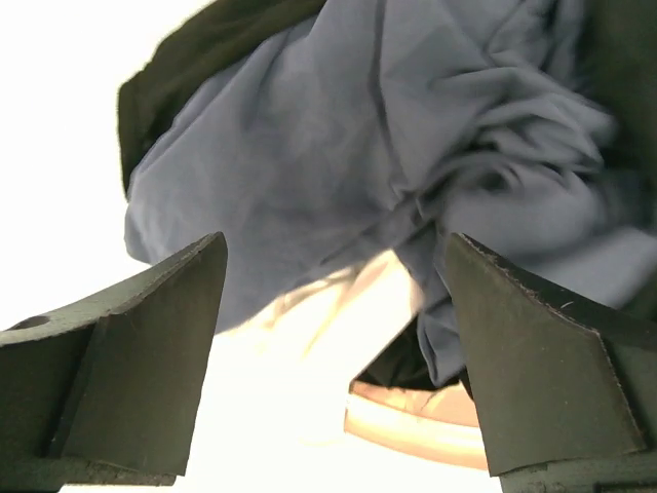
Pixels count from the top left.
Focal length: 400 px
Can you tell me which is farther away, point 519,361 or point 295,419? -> point 295,419
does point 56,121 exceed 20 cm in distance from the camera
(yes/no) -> yes
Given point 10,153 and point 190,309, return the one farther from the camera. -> point 10,153
